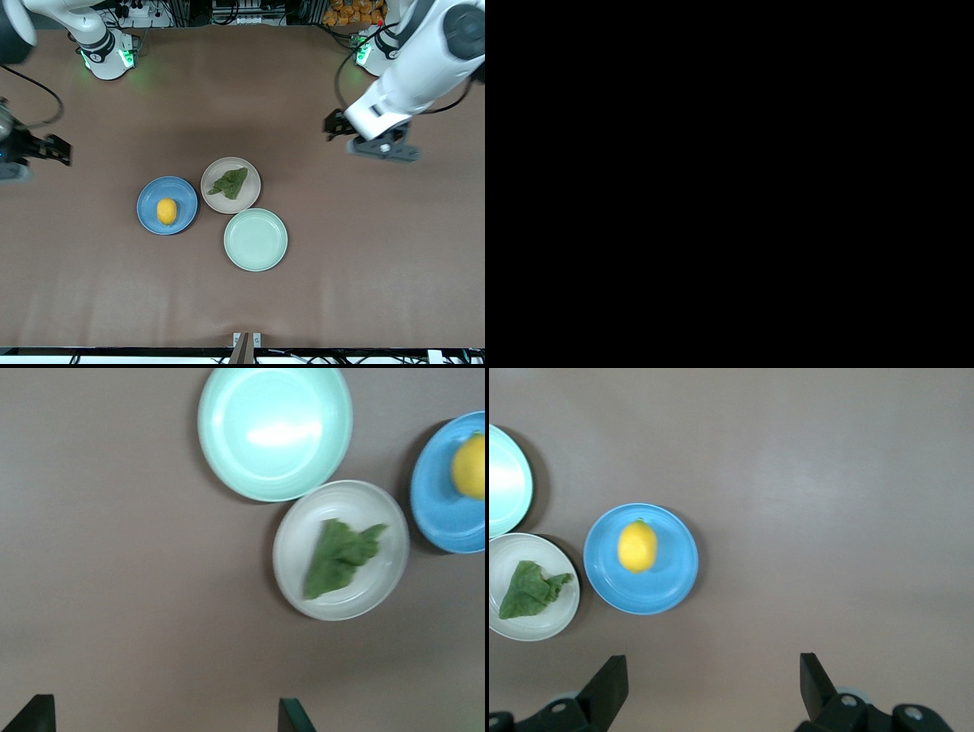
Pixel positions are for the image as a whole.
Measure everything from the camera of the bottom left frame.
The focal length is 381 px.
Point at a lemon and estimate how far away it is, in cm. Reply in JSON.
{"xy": [478, 466], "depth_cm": 49.7}
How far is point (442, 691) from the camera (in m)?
0.63
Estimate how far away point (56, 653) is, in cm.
52.5
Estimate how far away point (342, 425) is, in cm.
49.9
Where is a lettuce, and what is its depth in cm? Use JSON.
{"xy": [340, 557], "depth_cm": 53.4}
